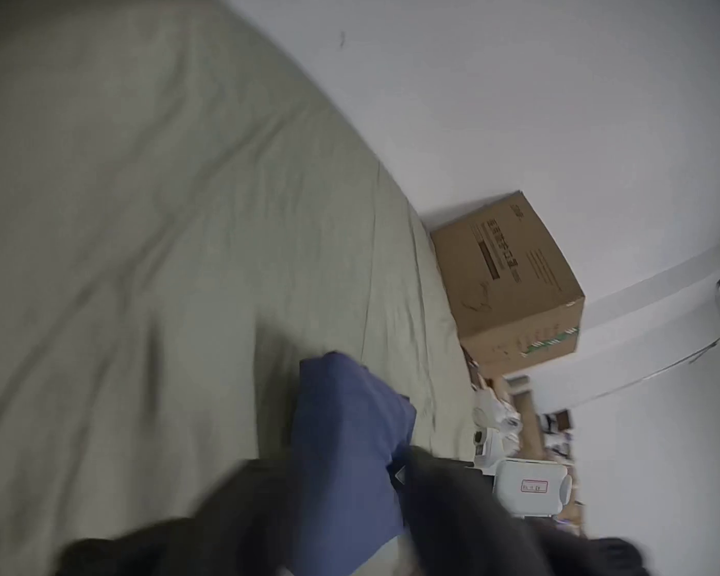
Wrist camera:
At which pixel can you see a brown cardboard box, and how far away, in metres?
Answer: (507, 282), 1.03 m
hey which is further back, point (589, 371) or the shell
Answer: Not found.
